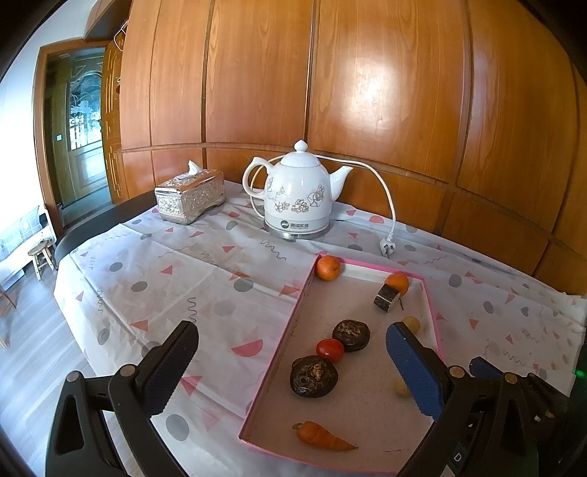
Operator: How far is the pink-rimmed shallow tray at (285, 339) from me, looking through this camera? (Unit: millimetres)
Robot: I'd estimate 240mm.
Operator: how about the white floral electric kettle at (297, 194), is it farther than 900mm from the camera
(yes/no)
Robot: No
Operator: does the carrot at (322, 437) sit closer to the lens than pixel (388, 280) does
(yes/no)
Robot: Yes
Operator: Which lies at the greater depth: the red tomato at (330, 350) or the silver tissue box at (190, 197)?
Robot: The silver tissue box is the more distant one.
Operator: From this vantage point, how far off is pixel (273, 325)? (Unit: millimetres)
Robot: That's 281mm.
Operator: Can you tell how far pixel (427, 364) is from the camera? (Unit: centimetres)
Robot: 6.8cm, roughly.
